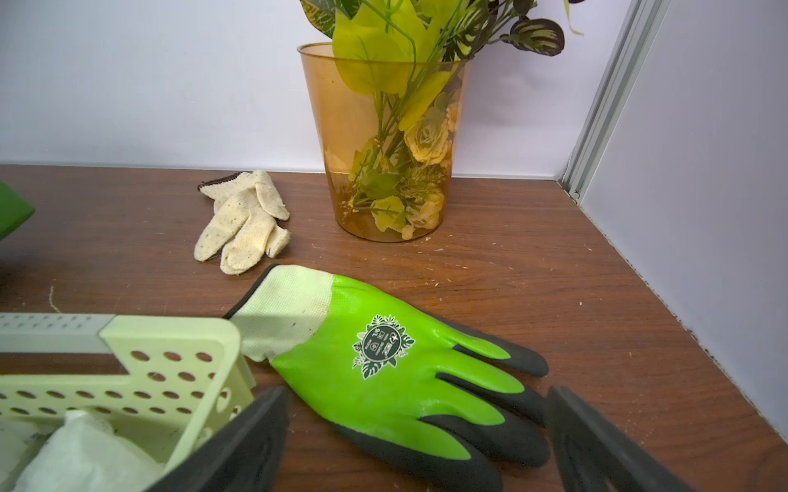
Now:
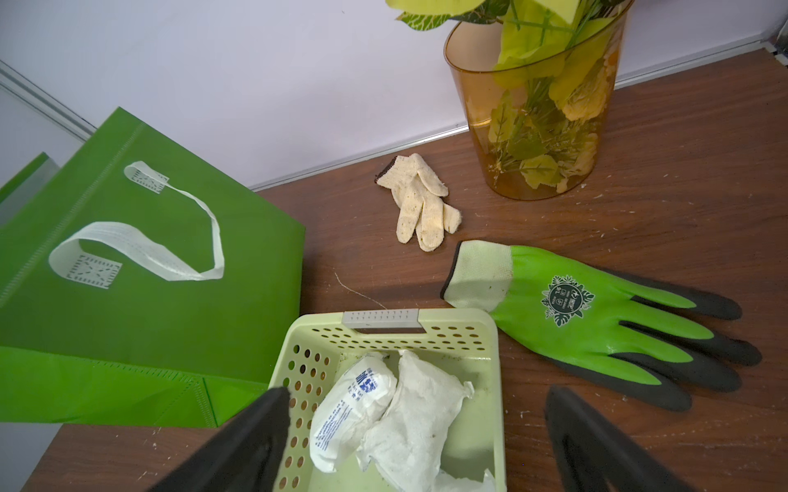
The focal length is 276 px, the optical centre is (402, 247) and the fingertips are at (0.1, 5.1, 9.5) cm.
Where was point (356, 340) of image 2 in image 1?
out of view
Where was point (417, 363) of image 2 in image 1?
[87, 438]
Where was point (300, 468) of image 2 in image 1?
out of view
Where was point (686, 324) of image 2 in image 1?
[500, 376]
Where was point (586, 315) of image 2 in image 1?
[400, 364]
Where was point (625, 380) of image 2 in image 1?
[430, 455]
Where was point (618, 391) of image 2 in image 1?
[421, 477]
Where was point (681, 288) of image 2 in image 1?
[499, 340]
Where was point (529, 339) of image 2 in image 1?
[321, 397]
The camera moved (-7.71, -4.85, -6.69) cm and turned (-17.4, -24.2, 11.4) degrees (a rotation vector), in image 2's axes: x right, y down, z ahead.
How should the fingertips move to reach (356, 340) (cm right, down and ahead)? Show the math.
In image 1: out of view, so can't triangulate
Estimated depth ≈ 29.6 cm
Right of the camera ≈ -5.0 cm
Down from the camera ≈ 9.3 cm
From the fingertips = (right, down, depth) - fingertips = (-5.0, 9.3, 29.6) - (0.1, 5.1, 9.5) = (-5.1, 4.2, 20.1) cm
Would closing now pinch that exact spot? no
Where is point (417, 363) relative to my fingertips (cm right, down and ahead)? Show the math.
In image 1: (87, 438)
Lens distortion: small
Corrected for the turn = (87, 438) rotated by (17.4, 24.2, -11.4) degrees = (316, 330)
Parallax in x = 316 - 417 = -101 px
Pixels from centre = 316 - 402 = -86 px
Depth = (focal length * move right - pixels from centre * move ahead) / parallax = (276 * (-7.71) - (-86) * (-6.69)) / (-101) = (-2127.96 - 575.34) / (-101) = -2703.3 / (-101) = 26.8 cm
Right of the camera ≈ 1.4 cm
Down from the camera ≈ 10.6 cm
From the fingertips = (right, down, depth) - fingertips = (1.4, 10.6, 26.8) - (0.1, 5.1, 9.5) = (1.3, 5.5, 17.3) cm
Would closing now pinch that exact spot? no
